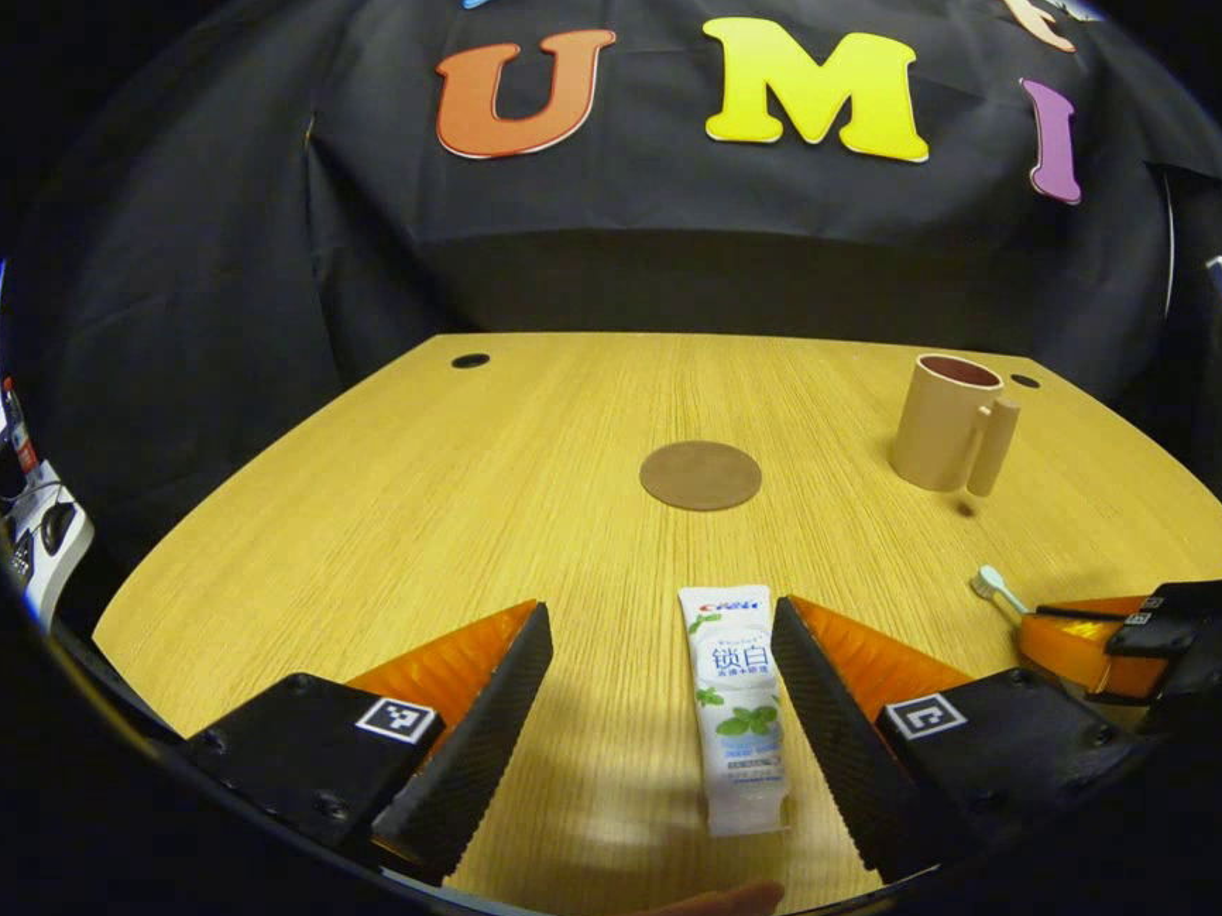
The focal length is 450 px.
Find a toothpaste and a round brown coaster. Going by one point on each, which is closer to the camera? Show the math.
Toothpaste: at (724, 611), depth ~ 19.0 cm
Round brown coaster: at (700, 474), depth ~ 31.8 cm
Depths: 19.0 < 31.8
Answer: toothpaste
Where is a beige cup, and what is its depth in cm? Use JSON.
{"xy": [957, 428], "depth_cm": 26.2}
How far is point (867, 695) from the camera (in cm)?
8.1
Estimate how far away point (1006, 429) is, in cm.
22.3
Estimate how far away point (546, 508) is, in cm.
27.9
